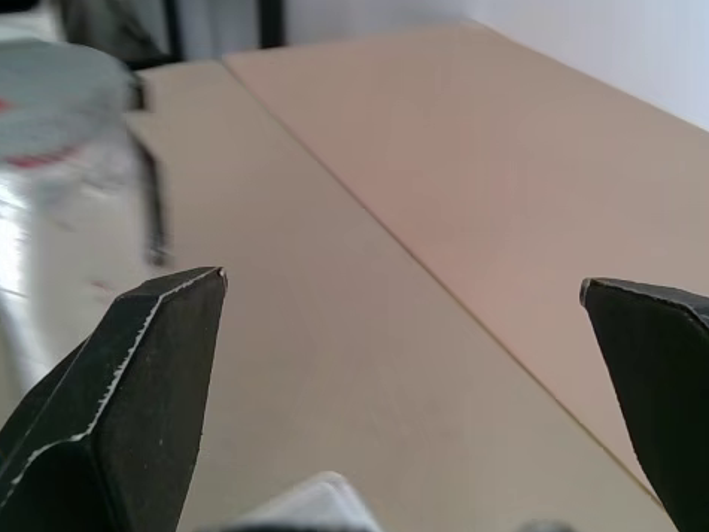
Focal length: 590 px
Does the surface at 483,312 fall at a range of less than 770 millimetres from the camera? (Y/N)
Y

How do the surface at 688,415 and the surface at 401,404 compare, which is closer to the camera?
the surface at 688,415

The surface at 392,237 — depth?
428 millimetres

